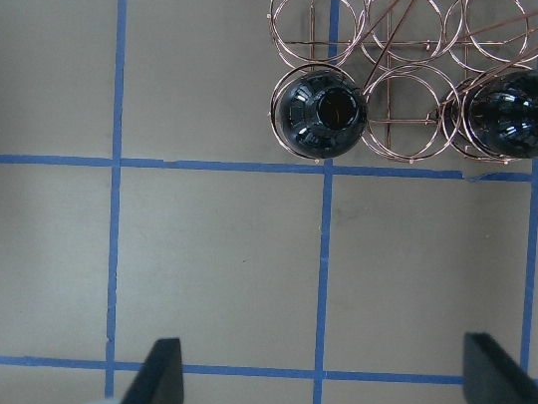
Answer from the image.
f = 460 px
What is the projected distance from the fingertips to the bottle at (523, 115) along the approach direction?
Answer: 19.5 centimeters
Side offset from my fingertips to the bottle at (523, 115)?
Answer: Right by 16.7 centimeters
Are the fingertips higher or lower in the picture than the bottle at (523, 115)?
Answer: Lower
